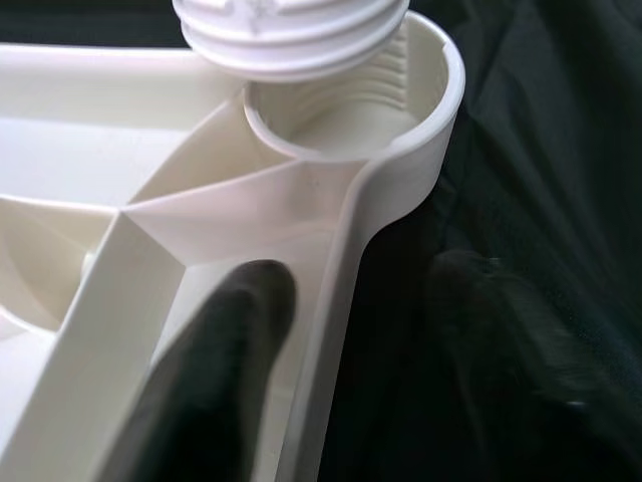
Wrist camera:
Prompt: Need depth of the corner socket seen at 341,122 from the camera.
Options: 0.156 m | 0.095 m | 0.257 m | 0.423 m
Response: 0.156 m

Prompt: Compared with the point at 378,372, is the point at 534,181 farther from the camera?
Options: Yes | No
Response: Yes

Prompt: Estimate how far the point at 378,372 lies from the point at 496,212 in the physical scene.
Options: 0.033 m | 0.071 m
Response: 0.071 m

